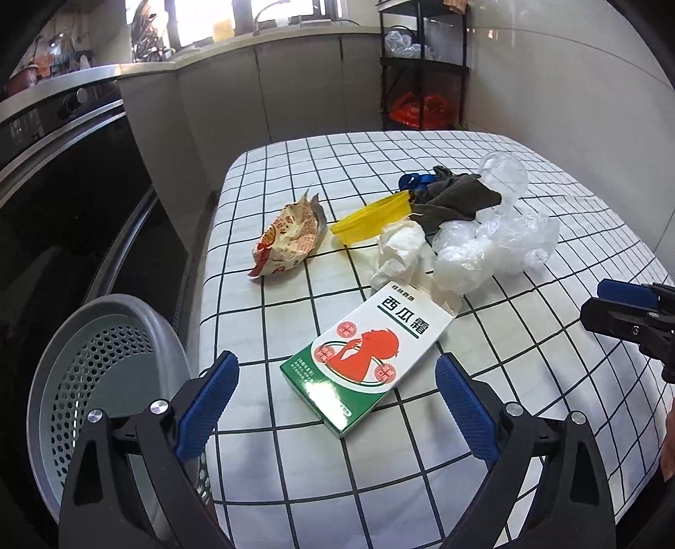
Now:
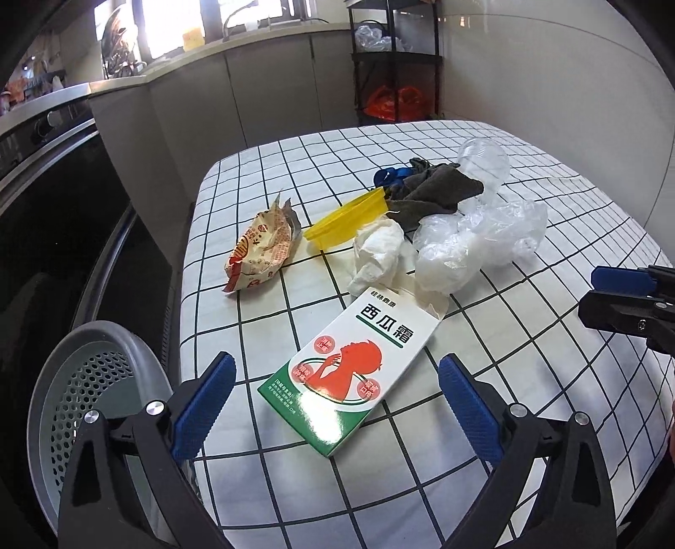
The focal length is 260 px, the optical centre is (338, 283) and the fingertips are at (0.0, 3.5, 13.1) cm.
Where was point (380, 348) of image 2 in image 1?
[398, 337]
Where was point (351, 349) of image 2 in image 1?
[371, 335]
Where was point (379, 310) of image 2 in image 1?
[398, 302]
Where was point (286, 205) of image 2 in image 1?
[314, 200]
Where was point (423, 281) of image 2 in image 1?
[440, 280]
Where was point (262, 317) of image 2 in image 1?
[285, 302]
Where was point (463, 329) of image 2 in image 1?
[473, 328]
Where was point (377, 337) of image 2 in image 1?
[396, 326]
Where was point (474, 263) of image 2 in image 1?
[489, 267]
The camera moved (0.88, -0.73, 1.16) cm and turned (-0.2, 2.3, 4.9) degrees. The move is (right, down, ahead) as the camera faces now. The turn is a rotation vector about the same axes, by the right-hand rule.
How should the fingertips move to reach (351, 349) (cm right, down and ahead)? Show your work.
Same point in image 1: (371, 335)
Lens distortion: small
With the camera's turn undone = (371, 335) rotated by (0.2, -2.3, -4.9) degrees = (365, 331)
Parallax in y = 331 - 349 = -18 px
Pixels from centre = 331 - 283 = 48 px
Depth = (focal length · move down - pixels from centre · move ahead) / parallax = (260 · (-0.73) - 48 · 1.16) / (-18) = (-189.8 - 55.68) / (-18) = -245.48 / (-18) = 13.6 cm
Right of the camera = (x - centre x) · depth / focal length = (351 - 338) · 13.6 / 260 = 0.7 cm
Down from the camera = (y - centre y) · depth / focal length = (349 - 283) · 13.6 / 260 = 3.5 cm
Offset = (right, down, depth) - fingertips = (0.7, 3.5, 13.6) - (0.0, 3.5, 13.1) = (0.7, 0.0, 0.5) cm
Between the fingers? maybe
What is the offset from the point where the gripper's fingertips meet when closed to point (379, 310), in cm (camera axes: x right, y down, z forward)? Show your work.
Same point in image 1: (398, 302)
Lens distortion: small
With the camera's turn undone = (398, 302) rotated by (0.2, -2.3, -4.9) degrees = (388, 296)
Parallax in y = 296 - 310 = -14 px
Pixels from centre = 296 - 283 = 13 px
Depth = (focal length · move down - pixels from centre · move ahead) / parallax = (260 · (-0.73) - 13 · 1.16) / (-14) = (-189.8 - 15.08) / (-14) = -204.88 / (-14) = 14.6 cm
Right of the camera = (x - centre x) · depth / focal length = (379 - 338) · 14.6 / 260 = 2.3 cm
Down from the camera = (y - centre y) · depth / focal length = (310 - 283) · 14.6 / 260 = 1.5 cm
Offset = (right, down, depth) - fingertips = (2.3, 1.5, 14.6) - (0.0, 3.5, 13.1) = (2.3, -2.0, 1.5) cm
Between the fingers? no
